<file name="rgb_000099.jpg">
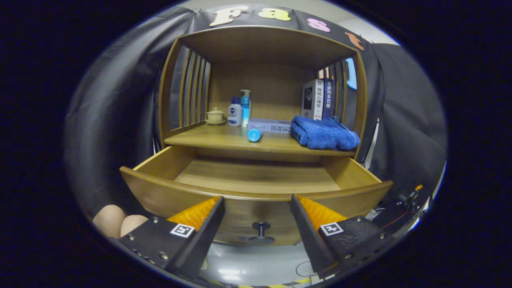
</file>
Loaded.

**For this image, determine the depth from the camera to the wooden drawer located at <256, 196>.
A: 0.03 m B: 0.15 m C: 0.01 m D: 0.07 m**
B

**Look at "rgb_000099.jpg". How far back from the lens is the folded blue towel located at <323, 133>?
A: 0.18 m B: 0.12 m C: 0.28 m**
C

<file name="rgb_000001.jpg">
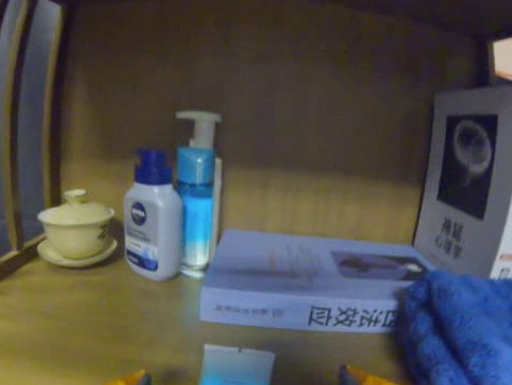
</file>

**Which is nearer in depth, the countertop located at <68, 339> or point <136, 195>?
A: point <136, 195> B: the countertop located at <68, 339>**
B

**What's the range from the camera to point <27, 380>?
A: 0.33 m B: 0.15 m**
B

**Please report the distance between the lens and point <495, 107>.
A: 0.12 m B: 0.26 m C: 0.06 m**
B

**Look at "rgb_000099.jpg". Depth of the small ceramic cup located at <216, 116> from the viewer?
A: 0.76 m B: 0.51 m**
B

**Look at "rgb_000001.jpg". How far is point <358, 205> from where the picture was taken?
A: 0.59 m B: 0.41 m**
B

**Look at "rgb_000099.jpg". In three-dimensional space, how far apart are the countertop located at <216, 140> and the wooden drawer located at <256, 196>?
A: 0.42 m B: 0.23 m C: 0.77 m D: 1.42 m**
B

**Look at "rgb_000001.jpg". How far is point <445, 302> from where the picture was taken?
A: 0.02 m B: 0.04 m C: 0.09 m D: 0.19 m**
D

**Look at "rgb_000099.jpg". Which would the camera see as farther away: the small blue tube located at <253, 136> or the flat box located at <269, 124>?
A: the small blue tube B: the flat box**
B

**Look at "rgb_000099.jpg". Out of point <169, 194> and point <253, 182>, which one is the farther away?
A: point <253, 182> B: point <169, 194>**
A

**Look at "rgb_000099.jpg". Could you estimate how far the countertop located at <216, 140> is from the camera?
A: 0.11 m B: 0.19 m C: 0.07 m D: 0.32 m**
D

